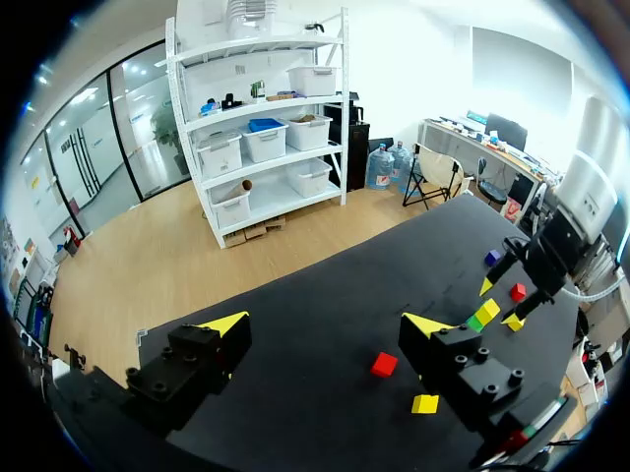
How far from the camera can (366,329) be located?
33.2 cm

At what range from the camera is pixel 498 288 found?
36.6 centimetres

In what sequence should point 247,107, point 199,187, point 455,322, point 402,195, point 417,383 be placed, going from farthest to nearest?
point 402,195 > point 199,187 > point 247,107 > point 455,322 > point 417,383

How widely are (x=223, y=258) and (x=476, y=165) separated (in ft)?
10.81

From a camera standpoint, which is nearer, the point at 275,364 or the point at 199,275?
the point at 275,364

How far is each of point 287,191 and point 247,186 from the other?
1.610ft

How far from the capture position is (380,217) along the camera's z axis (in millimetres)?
1725

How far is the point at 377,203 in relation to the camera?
1.88 metres

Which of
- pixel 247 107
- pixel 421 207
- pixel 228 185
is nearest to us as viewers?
pixel 247 107

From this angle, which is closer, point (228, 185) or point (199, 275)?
point (199, 275)

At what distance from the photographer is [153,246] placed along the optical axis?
4.814ft

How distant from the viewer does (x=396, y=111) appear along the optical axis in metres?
1.97

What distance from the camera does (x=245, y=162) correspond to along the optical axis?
126.1cm

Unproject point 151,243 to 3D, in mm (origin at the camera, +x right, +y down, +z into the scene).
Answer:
(-1686, 29, 1497)

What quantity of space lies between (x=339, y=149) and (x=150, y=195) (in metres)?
2.69

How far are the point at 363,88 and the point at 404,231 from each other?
1918 millimetres

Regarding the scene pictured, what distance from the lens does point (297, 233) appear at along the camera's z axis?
5.224ft

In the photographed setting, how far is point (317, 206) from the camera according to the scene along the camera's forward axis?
1851 millimetres

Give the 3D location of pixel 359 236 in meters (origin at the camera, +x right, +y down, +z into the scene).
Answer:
(0.271, -0.030, 1.563)

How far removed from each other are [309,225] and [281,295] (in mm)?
1294

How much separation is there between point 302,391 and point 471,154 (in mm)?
3273

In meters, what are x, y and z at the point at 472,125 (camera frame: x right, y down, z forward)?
(1.866, -1.454, 1.811)

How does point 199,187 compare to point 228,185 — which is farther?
point 228,185
